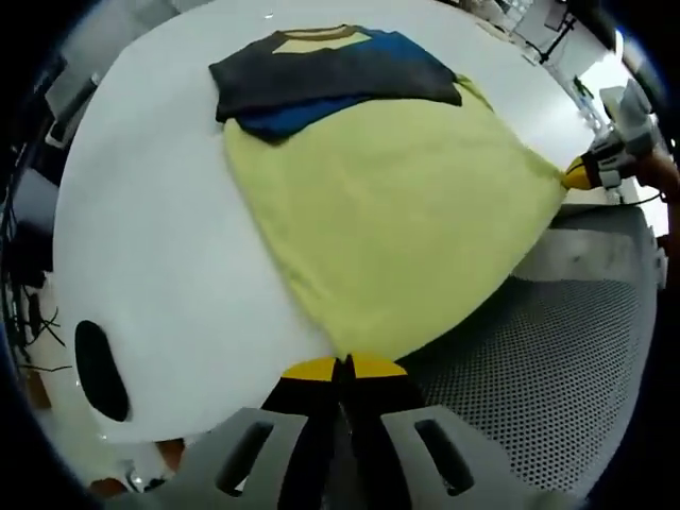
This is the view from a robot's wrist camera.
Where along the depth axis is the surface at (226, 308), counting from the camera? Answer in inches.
5.4 inches, roughly.

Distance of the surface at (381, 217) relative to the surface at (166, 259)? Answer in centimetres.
About 17.0 centimetres.

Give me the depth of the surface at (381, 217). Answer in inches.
Estimated at 6.2 inches.

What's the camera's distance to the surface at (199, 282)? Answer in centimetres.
It's 13.8 centimetres away.

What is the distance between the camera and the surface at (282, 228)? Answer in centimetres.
It's 15.3 centimetres away.

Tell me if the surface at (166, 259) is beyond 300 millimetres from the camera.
no

